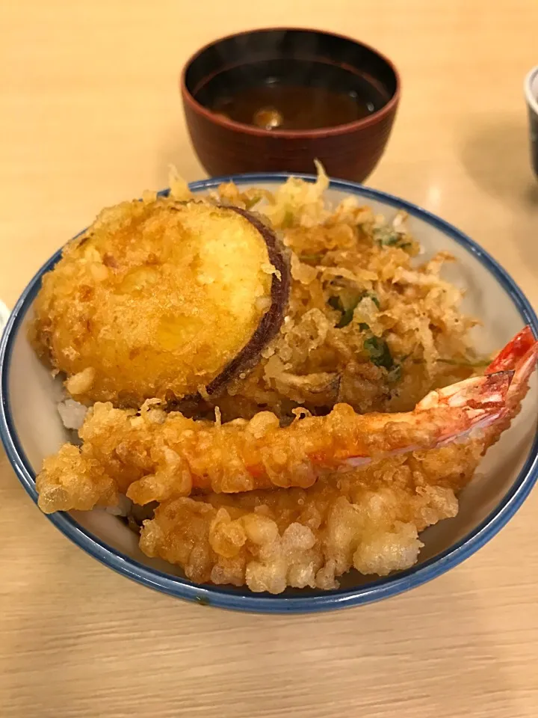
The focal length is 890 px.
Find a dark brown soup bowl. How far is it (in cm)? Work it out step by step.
Position in the image: (293, 70)
Opposite edges: (182, 99), (396, 105)
Size in pixels = sqrt((396 - 182)**2 + (105 - 99)**2) = 214 px
Physical size ~ 10.8 cm
Distance = focal length * physical size / size in pixels = 890 * 10.8 / 214 = 44.9 cm
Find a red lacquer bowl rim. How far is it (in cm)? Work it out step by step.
Position in the image: (290, 133)
Opposite edges: (181, 90), (399, 99)
Size in pixels = sqrt((399 - 181)**2 + (99 - 90)**2) = 218 px
Physical size ~ 10.2 cm
Distance = focal length * physical size / size in pixels = 890 * 10.2 / 218 = 41.6 cm
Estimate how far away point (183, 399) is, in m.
0.333
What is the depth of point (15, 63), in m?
0.591
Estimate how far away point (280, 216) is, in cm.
40.3
